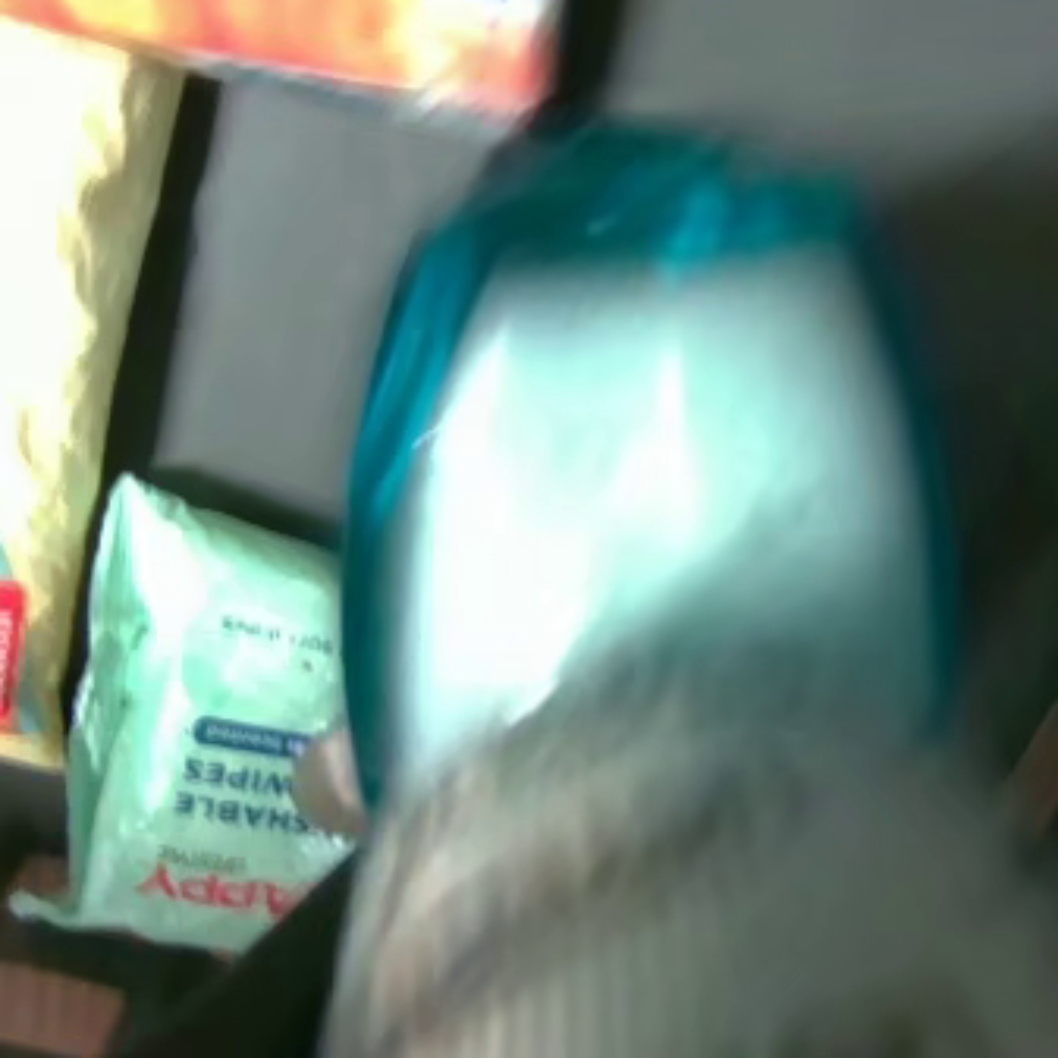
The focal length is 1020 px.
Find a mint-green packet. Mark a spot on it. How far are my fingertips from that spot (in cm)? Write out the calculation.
Where the fingertips would meet: pixel (632, 854), depth ~ 9.5 cm
Mint-green packet: pixel (211, 679), depth ~ 17.4 cm
Ahead = object depth - fingertip depth = 17.4 - 9.5 = 7.9 cm
Right of the fingertips ~ -7.3 cm
Down from the fingertips ~ -0.2 cm
Straight-line distance = sqrt(ahead**2 + right**2 + down**2) = sqrt(7.9**2 + (-7.3)**2 + (-0.2)**2) = 10.8 cm
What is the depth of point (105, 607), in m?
0.18
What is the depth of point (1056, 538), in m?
0.20
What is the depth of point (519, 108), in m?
0.16
